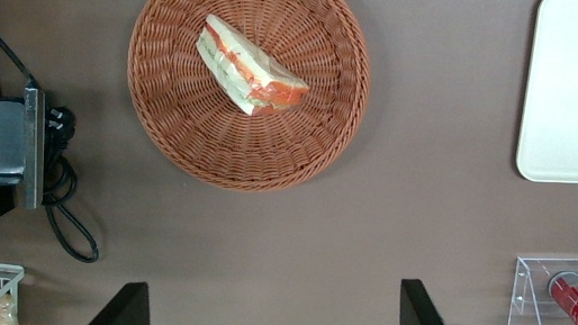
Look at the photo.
From the wrist camera view, can you tell which is longer in reality, the round reddish-brown wicker basket seen at 156,98 or the sandwich? Answer: The round reddish-brown wicker basket
Which direction, right or left, would a robot push the sandwich to get it to the round reddish-brown wicker basket seen at 156,98? Answer: Left
